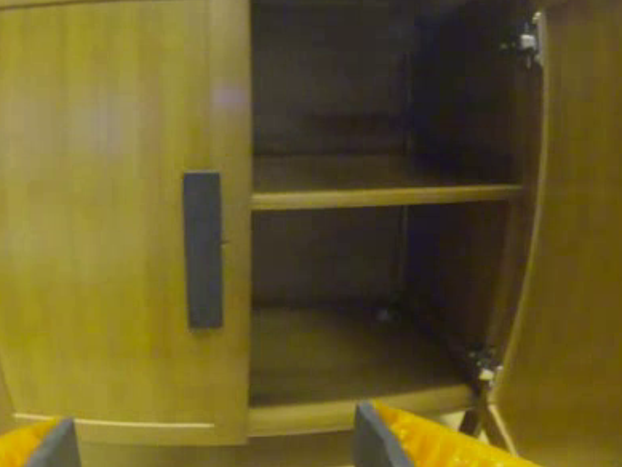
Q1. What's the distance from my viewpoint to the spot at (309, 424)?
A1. about 23.6 in

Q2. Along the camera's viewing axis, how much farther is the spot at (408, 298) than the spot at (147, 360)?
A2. about 16.1 in

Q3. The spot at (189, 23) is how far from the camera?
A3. about 15.6 in

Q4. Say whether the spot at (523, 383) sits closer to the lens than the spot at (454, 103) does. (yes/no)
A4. yes

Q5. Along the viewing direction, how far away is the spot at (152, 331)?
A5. about 19.0 in

